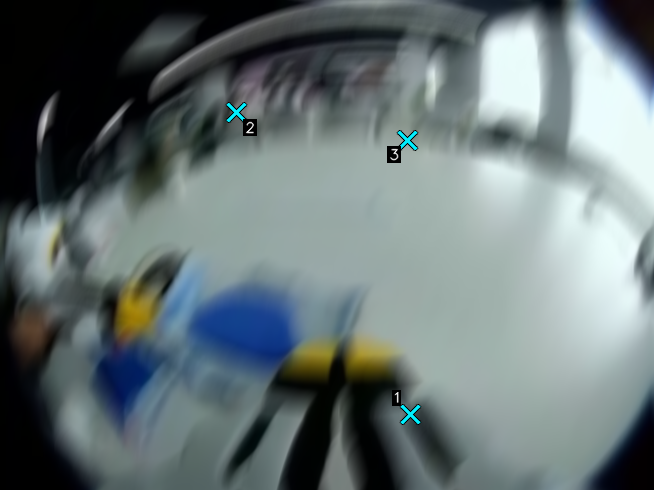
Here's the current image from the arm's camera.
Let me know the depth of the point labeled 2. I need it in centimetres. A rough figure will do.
211cm

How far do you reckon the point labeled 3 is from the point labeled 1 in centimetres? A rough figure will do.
81cm

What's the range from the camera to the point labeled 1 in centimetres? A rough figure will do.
5cm

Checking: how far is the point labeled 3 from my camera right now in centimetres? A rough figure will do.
68cm

